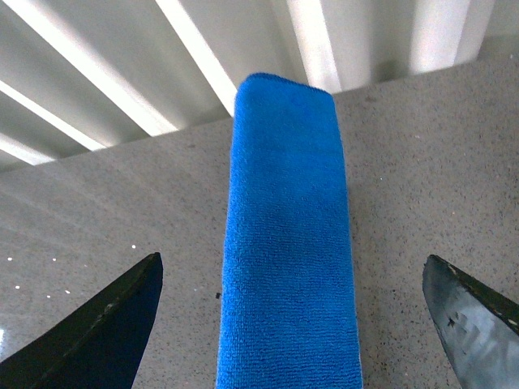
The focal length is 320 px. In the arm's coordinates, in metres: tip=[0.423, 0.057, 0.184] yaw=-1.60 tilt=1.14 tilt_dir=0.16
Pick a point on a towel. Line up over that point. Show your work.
Towel: at (289, 334)
Where the gripper would land: (352, 347)
Gap right in the picture ~ -0.037 m
Gap up in the picture ~ 0.006 m
Picture right, in the arm's axes = (cos(yaw), sin(yaw)) = (cos(-1.60), sin(-1.60)) = (-0.029, -1.000)
Picture up, in the arm's axes = (-sin(yaw), cos(yaw)) = (1.000, -0.029)
Move = gap right * picture right + gap up * picture up = -0.037 * (-0.029, -1.000) + 0.006 * (1.000, -0.029) = (0.007, 0.037) m
Target = tip + move = (0.423, 0.057) + (0.007, 0.037) = (0.430, 0.094) m
Distance to move = sqrt(0.007**2 + 0.037**2) = 0.038 m
Lined up before the move (within 0.02 m)? 0.038 >= 0.02, so no
